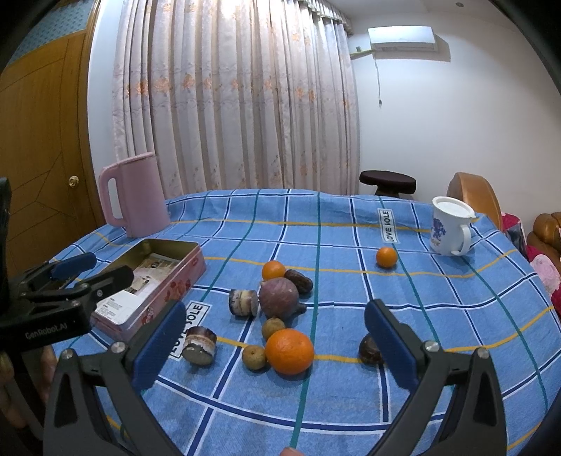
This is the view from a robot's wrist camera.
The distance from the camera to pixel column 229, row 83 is 110.5 cm.
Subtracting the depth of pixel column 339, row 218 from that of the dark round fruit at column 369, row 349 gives -28.5 cm.
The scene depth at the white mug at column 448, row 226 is 30.1 cm.
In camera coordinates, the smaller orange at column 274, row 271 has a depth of 29.8 cm.
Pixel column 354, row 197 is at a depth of 47.3 cm.
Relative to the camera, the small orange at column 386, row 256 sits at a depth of 31.4 cm.
